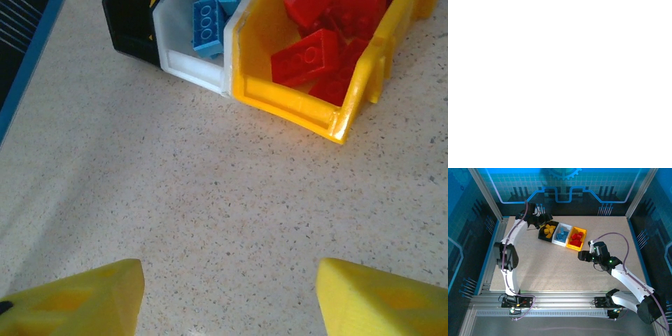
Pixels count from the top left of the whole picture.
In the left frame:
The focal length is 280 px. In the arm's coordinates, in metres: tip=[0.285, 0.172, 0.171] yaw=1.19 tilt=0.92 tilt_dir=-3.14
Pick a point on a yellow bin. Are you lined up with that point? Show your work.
Yellow bin: pixel (280, 94)
Going straight down, the gripper lands at: (314, 274)
Gap right in the picture ~ -0.003 m
Gap up in the picture ~ 0.147 m
Picture right, in the arm's axes = (cos(yaw), sin(yaw)) = (cos(1.19), sin(1.19)) = (0.372, 0.928)
Picture up, in the arm's axes = (-sin(yaw), cos(yaw)) = (-0.928, 0.372)
Move = gap right * picture right + gap up * picture up = -0.003 * (0.372, 0.928) + 0.147 * (-0.928, 0.372) = (-0.138, 0.052) m
New position = tip + move = (0.285, 0.172) + (-0.138, 0.052) = (0.147, 0.224) m
Length of the move = sqrt((-0.138)**2 + 0.052**2) = 0.147 m
Lined up (within 0.02 m)? 0.147 >= 0.02, so no
